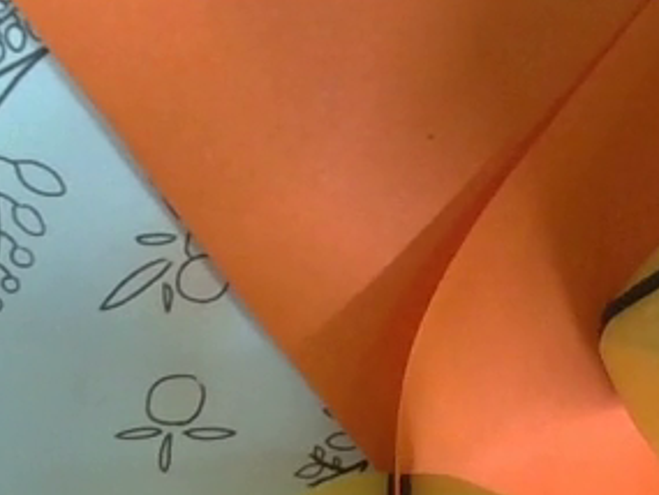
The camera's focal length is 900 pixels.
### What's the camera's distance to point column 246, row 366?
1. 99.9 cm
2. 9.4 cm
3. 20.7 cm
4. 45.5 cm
2.

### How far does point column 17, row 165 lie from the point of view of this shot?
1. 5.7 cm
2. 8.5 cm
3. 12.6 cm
2.

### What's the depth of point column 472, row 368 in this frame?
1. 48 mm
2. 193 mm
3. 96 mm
3.

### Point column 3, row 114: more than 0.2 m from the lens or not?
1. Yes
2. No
2.

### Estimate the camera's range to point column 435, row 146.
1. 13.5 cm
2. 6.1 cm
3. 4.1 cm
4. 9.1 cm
4.

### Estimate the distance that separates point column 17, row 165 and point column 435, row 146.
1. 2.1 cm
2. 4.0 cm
2.

